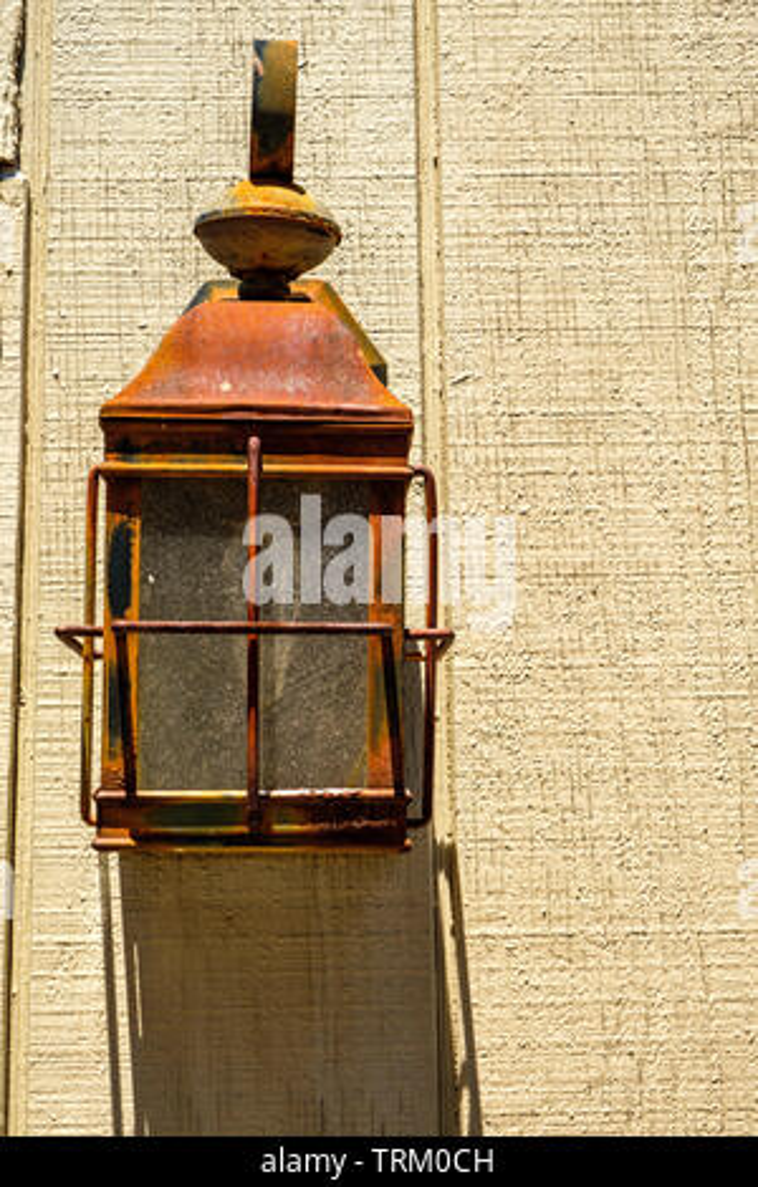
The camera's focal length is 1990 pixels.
- distance the vertical cage bar at pixel (251, 640) and the lantern roof cap at pixel (258, 367)
Options: 6 cm | 14 cm
- 14 cm
- Roughly how far is the rusted lantern at pixel (256, 556) from the lantern glass pane at pixel (221, 662) in the actual scene?
Options: 11 cm | 5 cm | 15 cm | 8 cm
- 5 cm
- How far is the rusted lantern from me, looking through this camera?
Options: 164 cm | 96 cm
- 96 cm
- Quick one: the spot at pixel (670, 486) or the vertical cage bar at pixel (251, 640), which is farther out from the camera?
Options: the vertical cage bar at pixel (251, 640) | the spot at pixel (670, 486)
- the spot at pixel (670, 486)
- What's the camera's distance to the lantern glass pane at pixel (221, 662)?
Options: 97 cm | 232 cm | 150 cm | 358 cm
- 97 cm
- How far off is the lantern roof cap from whoever took this picture?
Options: 141 cm | 98 cm | 293 cm | 203 cm
- 98 cm
